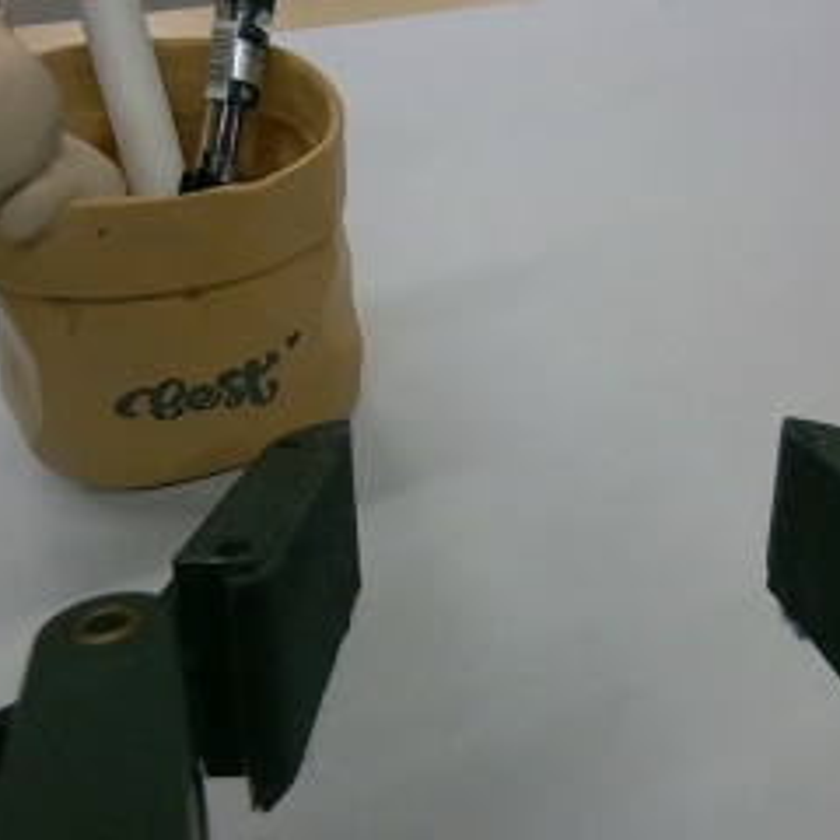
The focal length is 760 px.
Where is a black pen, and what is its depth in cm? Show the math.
Pixel: (222, 120)
Edges: (203, 91), (258, 101)
Size in the image = √((258 - 203)² + (101 - 91)²) = 56 px
Physical size ≈ 1.1 cm
Depth = focal length · physical size / size in the image = 760 · 1.1 / 56 = 14.9 cm
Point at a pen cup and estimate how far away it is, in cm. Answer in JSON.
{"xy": [180, 348], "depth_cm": 14.9}
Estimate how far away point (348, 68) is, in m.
0.341
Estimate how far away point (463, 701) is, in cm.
15.3
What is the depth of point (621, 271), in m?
0.255
